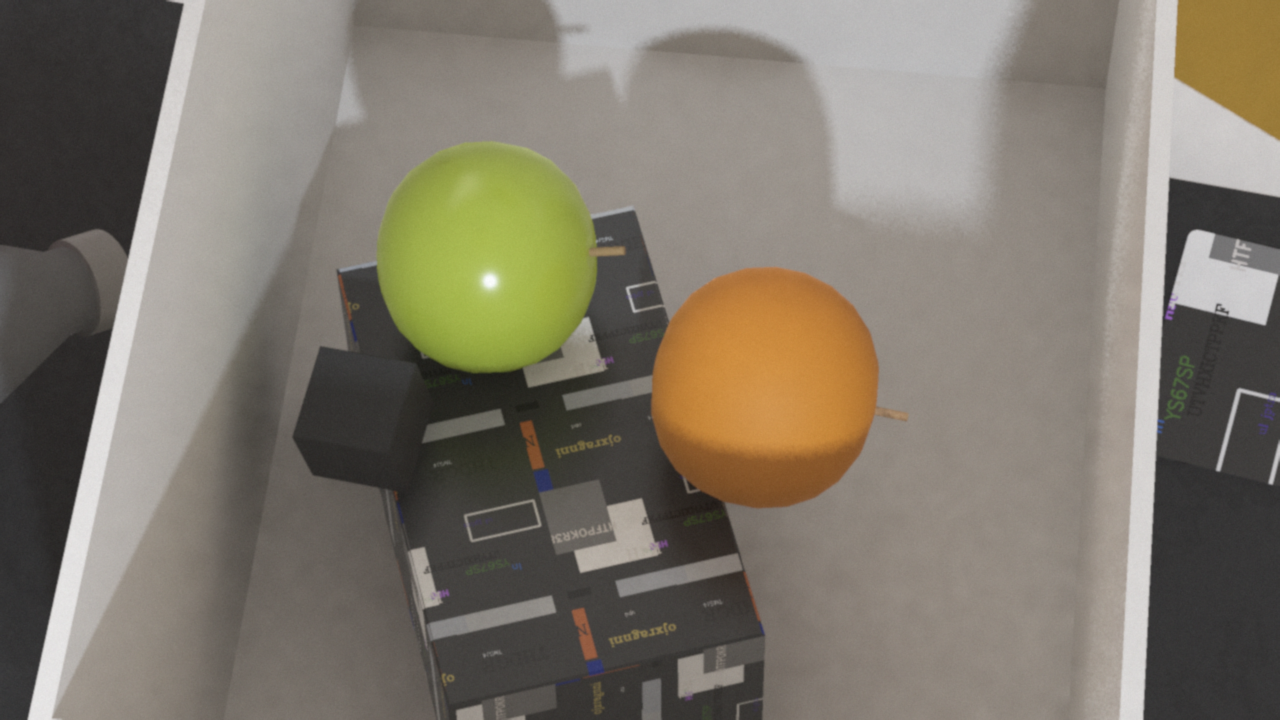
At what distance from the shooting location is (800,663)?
1.16 metres

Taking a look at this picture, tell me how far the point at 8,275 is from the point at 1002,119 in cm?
33.6

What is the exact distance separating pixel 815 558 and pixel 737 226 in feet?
0.41

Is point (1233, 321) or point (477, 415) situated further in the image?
point (1233, 321)

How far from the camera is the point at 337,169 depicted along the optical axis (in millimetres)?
1261

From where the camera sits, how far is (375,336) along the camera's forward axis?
1.15 m

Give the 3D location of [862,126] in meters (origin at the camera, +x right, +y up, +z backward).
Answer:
(0.073, 0.076, -1.268)

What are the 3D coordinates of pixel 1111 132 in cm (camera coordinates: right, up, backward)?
(14.7, 7.1, -120.9)

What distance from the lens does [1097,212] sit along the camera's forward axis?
124.9cm

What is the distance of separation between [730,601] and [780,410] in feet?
0.21

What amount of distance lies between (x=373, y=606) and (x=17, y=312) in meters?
0.14

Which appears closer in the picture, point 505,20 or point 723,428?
point 723,428

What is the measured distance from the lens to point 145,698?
3.376ft

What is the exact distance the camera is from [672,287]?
123.6cm

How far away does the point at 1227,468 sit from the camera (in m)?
1.20

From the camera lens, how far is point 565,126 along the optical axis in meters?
1.27

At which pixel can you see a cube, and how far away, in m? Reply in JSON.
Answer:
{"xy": [363, 419], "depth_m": 1.099}

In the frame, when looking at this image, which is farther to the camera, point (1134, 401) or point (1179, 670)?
point (1179, 670)
